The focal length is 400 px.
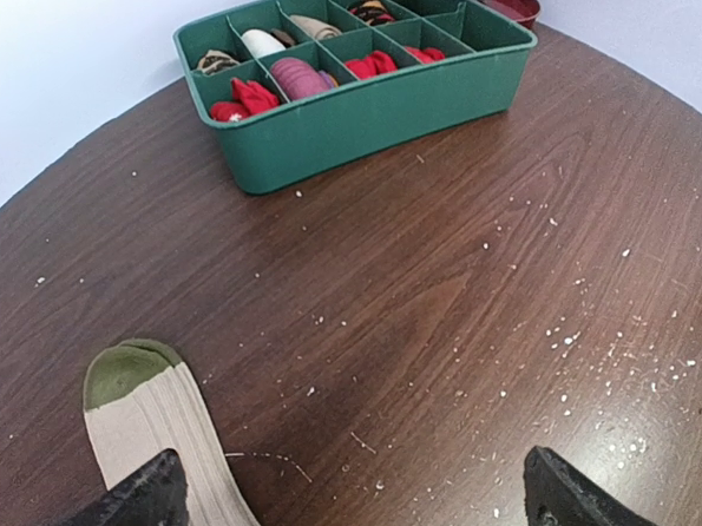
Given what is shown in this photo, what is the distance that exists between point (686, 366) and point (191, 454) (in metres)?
0.34

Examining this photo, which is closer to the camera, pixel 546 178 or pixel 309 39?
pixel 546 178

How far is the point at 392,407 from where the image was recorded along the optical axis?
0.22 meters

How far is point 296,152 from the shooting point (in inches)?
11.33

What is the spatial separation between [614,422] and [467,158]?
0.24 meters

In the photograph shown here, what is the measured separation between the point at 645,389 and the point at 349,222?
248 millimetres

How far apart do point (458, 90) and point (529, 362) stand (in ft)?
0.74

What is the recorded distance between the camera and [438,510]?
0.19 meters

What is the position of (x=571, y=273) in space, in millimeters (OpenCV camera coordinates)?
(162, 7, 262)

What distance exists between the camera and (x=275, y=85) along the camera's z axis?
0.961ft

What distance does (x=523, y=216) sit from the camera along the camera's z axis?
0.956 feet

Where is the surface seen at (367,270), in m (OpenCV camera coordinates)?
(0.011, 0.005, 0.272)

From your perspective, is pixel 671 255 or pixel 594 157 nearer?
pixel 671 255

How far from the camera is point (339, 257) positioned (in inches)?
11.01

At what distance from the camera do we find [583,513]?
0.06 m

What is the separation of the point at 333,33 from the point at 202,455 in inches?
14.99

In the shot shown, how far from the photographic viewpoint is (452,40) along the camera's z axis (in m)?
0.33

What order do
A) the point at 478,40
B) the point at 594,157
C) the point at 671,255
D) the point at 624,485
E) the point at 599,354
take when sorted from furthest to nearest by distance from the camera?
the point at 478,40 → the point at 594,157 → the point at 671,255 → the point at 599,354 → the point at 624,485

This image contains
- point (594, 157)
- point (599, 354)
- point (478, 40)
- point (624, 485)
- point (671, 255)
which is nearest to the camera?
point (624, 485)

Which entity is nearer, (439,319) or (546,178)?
(439,319)

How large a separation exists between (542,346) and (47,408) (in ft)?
1.17

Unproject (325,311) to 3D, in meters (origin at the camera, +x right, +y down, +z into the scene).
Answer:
(-0.017, 0.032, 0.257)

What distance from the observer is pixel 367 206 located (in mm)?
303
